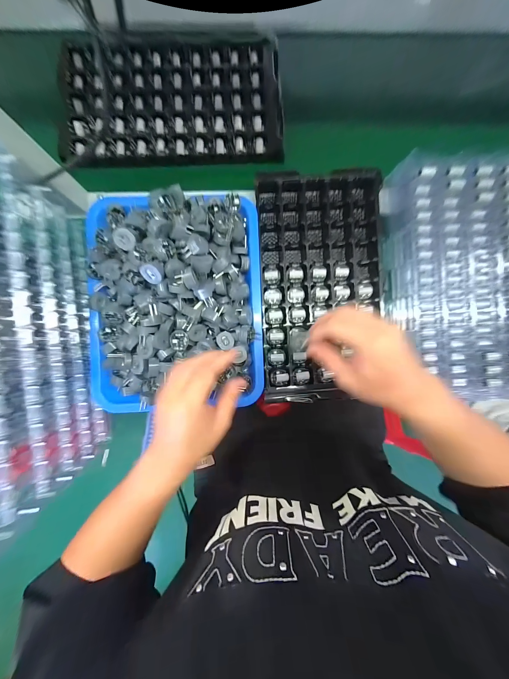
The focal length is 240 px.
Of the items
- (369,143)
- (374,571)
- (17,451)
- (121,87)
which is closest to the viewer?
(374,571)

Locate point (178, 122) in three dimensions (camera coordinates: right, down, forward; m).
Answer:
(-0.127, -0.359, 0.393)

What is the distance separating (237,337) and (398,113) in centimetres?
185.1

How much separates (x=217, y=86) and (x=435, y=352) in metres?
0.56

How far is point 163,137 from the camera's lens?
39.3cm

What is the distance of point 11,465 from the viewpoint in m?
0.22

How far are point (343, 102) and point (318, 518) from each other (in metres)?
2.03

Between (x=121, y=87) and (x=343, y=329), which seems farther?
(x=121, y=87)

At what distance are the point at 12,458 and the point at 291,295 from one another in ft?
1.26

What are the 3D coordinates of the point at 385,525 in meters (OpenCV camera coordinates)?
(0.125, 0.177, 0.227)

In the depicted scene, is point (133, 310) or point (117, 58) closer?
point (133, 310)

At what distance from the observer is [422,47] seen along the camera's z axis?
1073 millimetres

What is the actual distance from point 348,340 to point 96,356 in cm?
36.1

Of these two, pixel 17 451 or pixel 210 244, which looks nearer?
pixel 17 451

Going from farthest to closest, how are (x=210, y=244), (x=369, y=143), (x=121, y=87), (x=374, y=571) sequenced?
(x=369, y=143) → (x=121, y=87) → (x=210, y=244) → (x=374, y=571)

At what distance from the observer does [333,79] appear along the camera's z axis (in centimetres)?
128.7

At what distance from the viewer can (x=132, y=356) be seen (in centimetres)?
35.0

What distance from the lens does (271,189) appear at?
377 millimetres

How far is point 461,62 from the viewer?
1021 millimetres

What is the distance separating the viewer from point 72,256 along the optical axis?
36.2 cm

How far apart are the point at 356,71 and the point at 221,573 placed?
1.99 m

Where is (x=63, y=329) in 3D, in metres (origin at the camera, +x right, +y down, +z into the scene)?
(-0.262, -0.014, 0.325)

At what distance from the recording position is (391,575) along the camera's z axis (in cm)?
18.9
